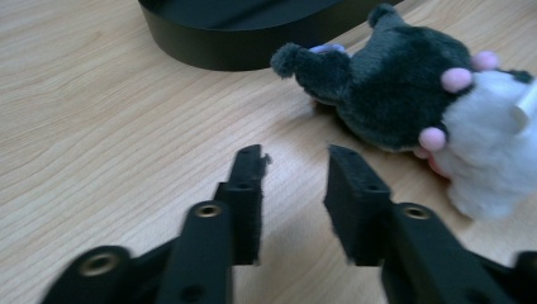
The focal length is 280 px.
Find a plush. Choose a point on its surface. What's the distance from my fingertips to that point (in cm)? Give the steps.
Where the fingertips would meet: pixel (292, 170), depth ≈ 11.4 cm
Plush: pixel (426, 99), depth ≈ 11.8 cm
Ahead = object depth − fingertip depth = 11.8 − 11.4 = 0.4 cm
Right of the fingertips ≈ 5.8 cm
Down from the fingertips ≈ -3.0 cm
Total distance = √(ahead² + right² + down²) = √(0.4² + 5.8² + (-3.0)²) = 6.5 cm
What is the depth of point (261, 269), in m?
0.12
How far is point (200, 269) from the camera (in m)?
0.05
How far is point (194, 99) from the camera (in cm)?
17.7
